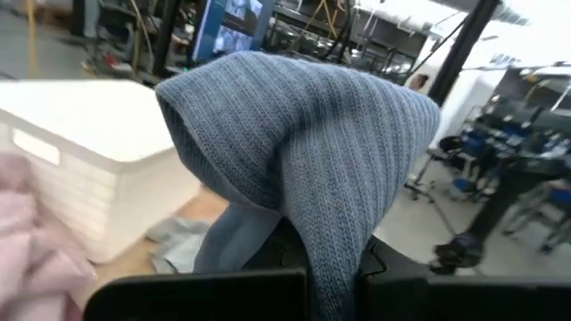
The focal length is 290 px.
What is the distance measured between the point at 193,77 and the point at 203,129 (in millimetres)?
19

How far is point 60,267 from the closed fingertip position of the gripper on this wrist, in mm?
409

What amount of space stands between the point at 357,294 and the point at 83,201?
1.630 ft

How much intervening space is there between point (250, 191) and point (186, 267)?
0.499m

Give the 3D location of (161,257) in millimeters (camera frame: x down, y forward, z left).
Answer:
(175, 535, 236)

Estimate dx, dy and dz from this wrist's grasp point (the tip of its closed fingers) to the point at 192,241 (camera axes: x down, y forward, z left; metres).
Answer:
(0.132, 0.452, 0.196)

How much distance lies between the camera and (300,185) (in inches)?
3.19

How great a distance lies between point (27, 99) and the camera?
20.65 inches

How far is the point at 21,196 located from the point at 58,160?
0.220 ft

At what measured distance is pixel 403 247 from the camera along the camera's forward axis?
3.035m

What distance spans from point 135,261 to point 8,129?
0.933ft

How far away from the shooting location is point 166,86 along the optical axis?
0.091m

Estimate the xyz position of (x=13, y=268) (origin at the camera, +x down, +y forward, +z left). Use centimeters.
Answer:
(12.1, 33.0, 31.6)

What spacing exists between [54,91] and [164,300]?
0.710 metres

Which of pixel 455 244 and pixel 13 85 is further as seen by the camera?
pixel 455 244

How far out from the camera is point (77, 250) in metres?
0.410

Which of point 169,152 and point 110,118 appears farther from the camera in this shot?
point 110,118

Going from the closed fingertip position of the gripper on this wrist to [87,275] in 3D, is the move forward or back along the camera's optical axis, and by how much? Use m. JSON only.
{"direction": "forward", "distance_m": 0.274}

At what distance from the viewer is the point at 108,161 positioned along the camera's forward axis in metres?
0.399

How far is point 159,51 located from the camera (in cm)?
117.1

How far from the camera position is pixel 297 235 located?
0.078m

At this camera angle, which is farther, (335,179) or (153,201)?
(153,201)

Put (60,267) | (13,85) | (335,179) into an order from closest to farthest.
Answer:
(335,179), (60,267), (13,85)

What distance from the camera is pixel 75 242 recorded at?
43.6 cm

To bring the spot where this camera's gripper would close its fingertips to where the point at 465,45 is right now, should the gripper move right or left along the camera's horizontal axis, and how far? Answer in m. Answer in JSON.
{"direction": "right", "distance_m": 0.370}

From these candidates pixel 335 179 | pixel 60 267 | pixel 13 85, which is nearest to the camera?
pixel 335 179

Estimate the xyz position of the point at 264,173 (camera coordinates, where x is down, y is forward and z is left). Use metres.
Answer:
(0.003, 0.088, 0.007)
